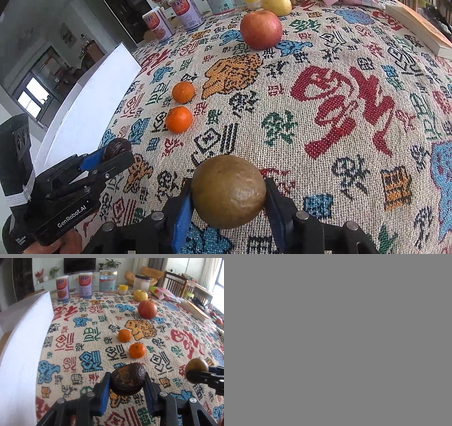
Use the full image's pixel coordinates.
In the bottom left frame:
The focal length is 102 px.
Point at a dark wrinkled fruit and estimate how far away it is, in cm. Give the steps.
Position in the image: (127, 380)
Endpoints: (110, 379), (144, 379)
Apparent span = 144 - 110 = 34 px
Real span ≈ 3.7 cm
Depth = focal length · real span / apparent span = 102 · 3.7 / 34 = 11.1 cm
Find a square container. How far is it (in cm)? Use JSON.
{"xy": [141, 282], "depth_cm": 43.9}
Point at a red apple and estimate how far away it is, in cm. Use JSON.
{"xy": [147, 309], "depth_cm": 30.1}
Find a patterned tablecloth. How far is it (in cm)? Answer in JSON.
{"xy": [185, 342], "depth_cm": 27.9}
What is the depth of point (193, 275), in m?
1.950
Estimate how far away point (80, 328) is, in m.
0.257
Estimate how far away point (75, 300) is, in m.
0.381
